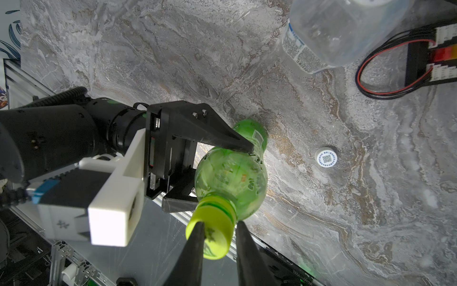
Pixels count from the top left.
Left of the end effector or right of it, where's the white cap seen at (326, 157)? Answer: right
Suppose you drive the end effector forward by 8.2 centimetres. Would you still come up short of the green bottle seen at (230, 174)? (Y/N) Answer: N
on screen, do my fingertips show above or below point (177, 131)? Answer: below
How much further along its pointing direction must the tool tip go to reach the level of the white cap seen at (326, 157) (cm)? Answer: 16.3
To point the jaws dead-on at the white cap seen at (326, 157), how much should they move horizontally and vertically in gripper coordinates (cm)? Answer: right 17.1; down 5.4
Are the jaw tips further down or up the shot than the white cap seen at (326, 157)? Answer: down
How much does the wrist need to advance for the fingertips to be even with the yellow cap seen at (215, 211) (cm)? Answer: 1.0
